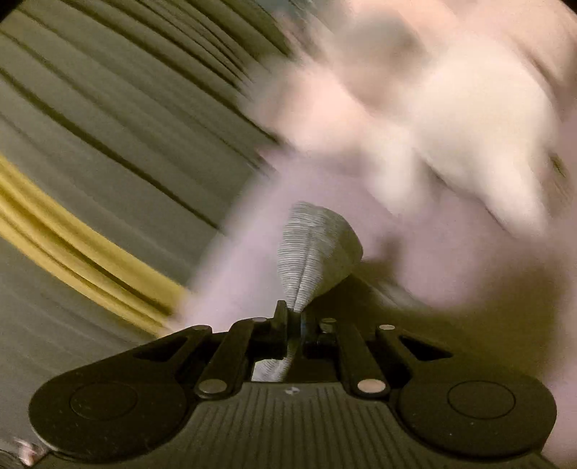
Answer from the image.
Query: Please tell me the depth of pixel 483,409 as seen from the camera. (Unit: centimetres)
Result: About 4.1 cm
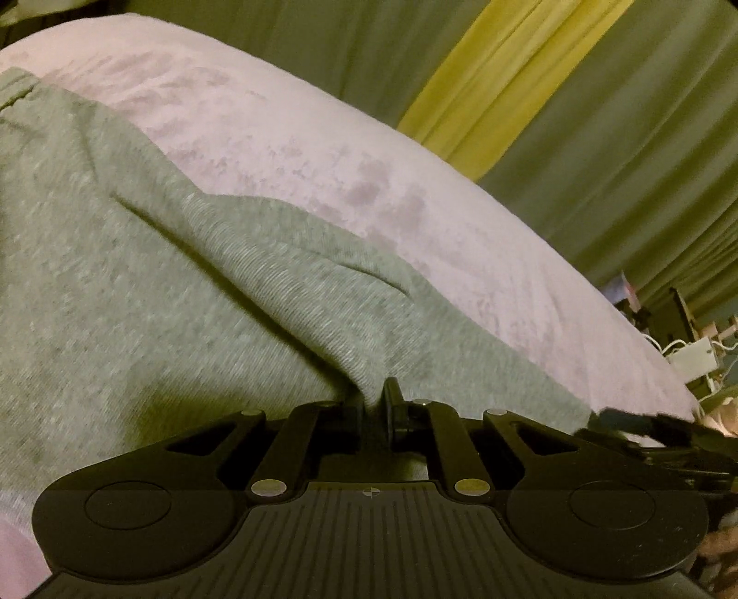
Query: Please tell me the depth of pixel 216,304 as seen from the camera. (Unit: centimetres)
Result: About 15.5 cm
